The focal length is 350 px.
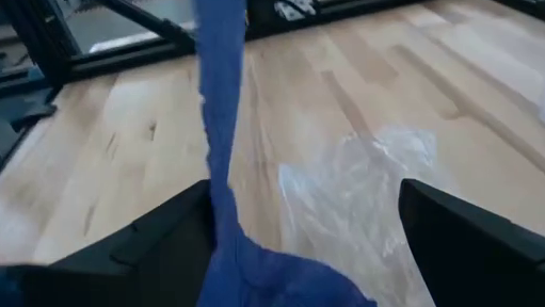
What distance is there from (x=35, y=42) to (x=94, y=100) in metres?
0.147

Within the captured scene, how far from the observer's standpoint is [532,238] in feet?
0.224

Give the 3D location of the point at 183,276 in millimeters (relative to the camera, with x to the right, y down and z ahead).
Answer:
(-20, 27, 78)

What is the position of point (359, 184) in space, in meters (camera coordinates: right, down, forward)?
(0.074, 0.026, 0.295)

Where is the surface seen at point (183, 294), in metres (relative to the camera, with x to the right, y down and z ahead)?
(-0.020, 0.032, 0.079)

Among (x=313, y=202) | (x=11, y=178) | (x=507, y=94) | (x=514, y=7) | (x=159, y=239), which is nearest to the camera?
(x=159, y=239)

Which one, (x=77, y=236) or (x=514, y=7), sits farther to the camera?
(x=514, y=7)

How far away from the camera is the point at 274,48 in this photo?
54.3 cm

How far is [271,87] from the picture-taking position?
448mm

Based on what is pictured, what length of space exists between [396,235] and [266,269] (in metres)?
0.097

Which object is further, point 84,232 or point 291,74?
point 291,74

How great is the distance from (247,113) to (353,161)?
15.1 centimetres

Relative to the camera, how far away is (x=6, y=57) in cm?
145.8

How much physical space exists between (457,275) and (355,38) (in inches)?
19.27

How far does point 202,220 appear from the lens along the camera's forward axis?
3.47 inches

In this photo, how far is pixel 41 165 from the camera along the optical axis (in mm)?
408

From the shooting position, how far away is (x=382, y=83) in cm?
40.9

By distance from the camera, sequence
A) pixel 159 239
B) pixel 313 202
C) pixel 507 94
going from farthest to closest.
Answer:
pixel 507 94 → pixel 313 202 → pixel 159 239

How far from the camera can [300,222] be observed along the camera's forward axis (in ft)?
0.908

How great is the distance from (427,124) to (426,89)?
6.8 centimetres

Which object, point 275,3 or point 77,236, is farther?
point 275,3

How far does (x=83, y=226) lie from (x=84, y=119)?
0.700 ft

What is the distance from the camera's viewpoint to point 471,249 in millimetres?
74
